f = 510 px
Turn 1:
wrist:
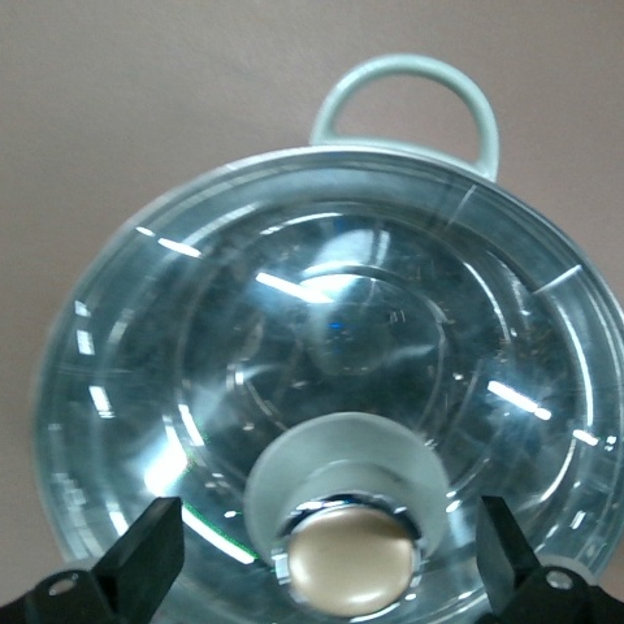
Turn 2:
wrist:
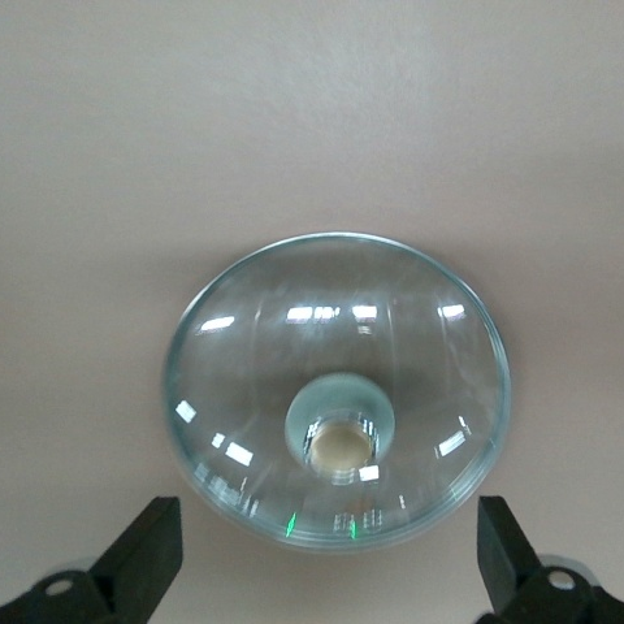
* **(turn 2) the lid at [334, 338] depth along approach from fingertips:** 0.16 m
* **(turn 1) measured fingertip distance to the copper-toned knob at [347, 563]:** 0.02 m
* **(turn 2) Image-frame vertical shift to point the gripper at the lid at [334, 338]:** up
